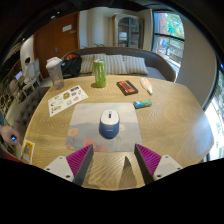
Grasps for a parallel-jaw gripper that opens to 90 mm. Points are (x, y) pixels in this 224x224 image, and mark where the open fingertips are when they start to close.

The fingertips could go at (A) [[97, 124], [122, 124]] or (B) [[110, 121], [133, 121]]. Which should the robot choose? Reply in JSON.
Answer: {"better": "A", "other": "finger_hits_object"}

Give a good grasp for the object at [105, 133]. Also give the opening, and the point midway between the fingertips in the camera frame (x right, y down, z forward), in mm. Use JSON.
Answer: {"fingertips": [[98, 123], [121, 123]], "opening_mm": 84, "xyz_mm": [-8, 42, 311]}

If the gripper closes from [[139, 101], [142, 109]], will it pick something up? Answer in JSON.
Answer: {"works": true}

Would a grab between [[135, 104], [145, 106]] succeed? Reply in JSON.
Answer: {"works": false, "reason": "too_narrow"}

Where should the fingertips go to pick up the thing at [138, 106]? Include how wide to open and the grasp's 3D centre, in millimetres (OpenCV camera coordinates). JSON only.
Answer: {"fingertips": [[141, 99], [147, 110]], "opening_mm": 74, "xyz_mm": [146, -32, 382]}

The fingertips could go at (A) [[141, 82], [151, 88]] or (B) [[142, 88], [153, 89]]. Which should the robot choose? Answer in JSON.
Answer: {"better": "B", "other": "too_narrow"}

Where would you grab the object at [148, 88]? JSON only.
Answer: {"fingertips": [[140, 86], [152, 87]]}

